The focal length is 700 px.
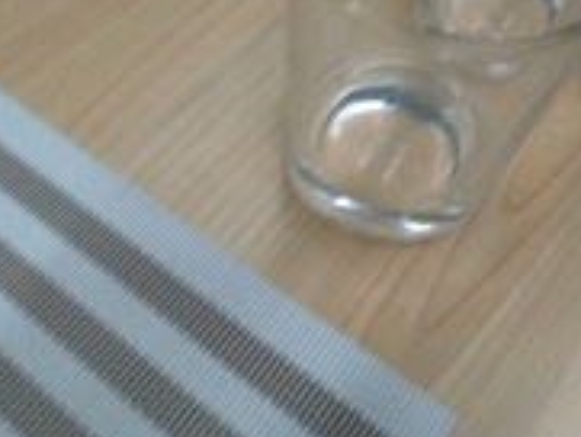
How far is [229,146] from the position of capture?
22.1 cm

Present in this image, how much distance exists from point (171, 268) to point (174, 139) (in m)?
0.046

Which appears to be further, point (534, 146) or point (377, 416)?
point (534, 146)

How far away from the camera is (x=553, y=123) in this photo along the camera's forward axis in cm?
23.5

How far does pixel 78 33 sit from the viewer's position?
24.1cm

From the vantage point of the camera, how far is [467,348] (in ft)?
0.635

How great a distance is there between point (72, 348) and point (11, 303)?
0.074ft

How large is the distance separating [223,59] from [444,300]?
110 millimetres

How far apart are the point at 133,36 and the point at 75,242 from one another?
84mm

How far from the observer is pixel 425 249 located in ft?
0.682

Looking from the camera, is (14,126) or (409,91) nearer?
(409,91)

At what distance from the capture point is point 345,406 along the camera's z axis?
7.17 inches

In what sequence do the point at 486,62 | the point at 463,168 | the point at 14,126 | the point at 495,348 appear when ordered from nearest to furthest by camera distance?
1. the point at 486,62
2. the point at 463,168
3. the point at 495,348
4. the point at 14,126

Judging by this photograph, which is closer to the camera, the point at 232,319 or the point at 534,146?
the point at 232,319

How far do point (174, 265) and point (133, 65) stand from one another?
0.259 ft

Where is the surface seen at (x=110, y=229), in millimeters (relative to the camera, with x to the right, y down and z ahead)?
(-53, 3, 202)

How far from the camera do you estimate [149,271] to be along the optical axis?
7.75 inches

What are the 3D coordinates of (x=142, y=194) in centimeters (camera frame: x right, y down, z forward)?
(-4.5, -0.7, 20.9)

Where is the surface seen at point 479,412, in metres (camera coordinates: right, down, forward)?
(0.048, 0.049, 0.185)

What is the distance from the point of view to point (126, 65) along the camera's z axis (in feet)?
0.772

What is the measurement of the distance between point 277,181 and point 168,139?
38 millimetres

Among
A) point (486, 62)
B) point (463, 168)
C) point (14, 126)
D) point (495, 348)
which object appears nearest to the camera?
point (486, 62)

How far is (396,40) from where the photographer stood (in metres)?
0.136
